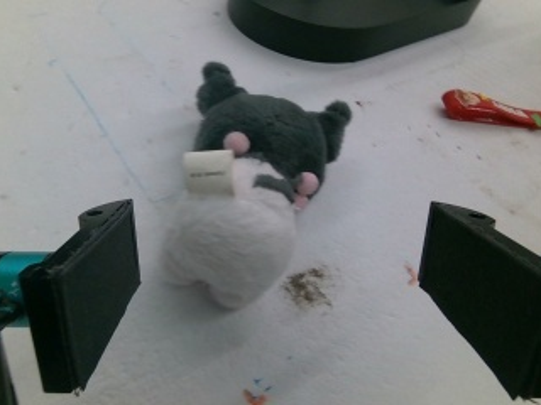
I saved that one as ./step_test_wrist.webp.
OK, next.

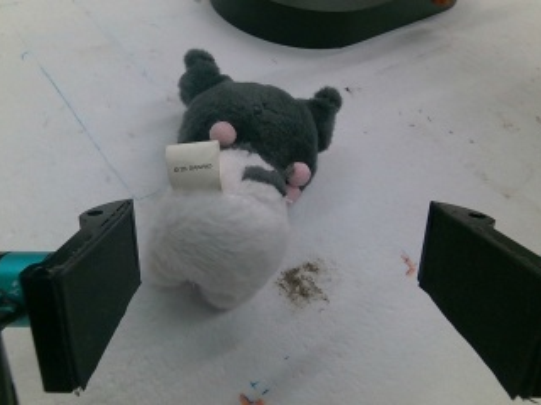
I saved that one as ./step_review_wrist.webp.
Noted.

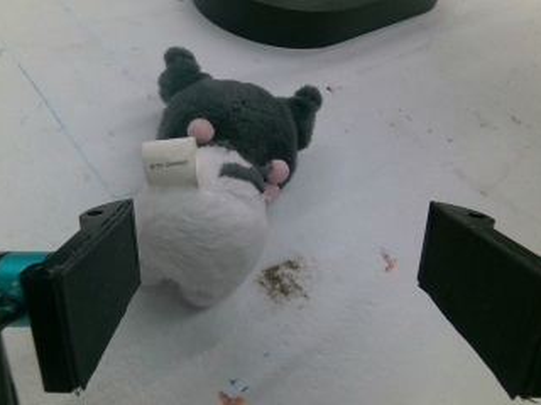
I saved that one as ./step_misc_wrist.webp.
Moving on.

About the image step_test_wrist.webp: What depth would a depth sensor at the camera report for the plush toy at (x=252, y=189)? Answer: 13.4 centimetres
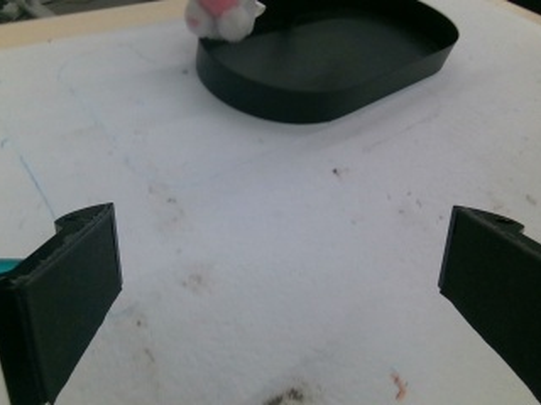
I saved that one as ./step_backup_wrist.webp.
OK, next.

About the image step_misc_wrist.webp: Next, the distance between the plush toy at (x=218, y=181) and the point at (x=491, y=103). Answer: 26.7 centimetres
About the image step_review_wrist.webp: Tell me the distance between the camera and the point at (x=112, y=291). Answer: 8.2 centimetres
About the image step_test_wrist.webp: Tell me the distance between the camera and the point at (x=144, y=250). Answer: 17.0 centimetres
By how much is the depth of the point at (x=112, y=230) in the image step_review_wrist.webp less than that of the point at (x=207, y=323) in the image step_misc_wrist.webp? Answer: 6.6 centimetres
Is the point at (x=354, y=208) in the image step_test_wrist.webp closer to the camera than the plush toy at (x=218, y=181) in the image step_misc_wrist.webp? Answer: no
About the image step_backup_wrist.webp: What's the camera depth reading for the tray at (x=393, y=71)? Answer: 31.4 centimetres
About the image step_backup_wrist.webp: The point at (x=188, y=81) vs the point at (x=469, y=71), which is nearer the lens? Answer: the point at (x=188, y=81)
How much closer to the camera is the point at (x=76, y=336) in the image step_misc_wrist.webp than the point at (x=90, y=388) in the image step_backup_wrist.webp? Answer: 8.0 centimetres
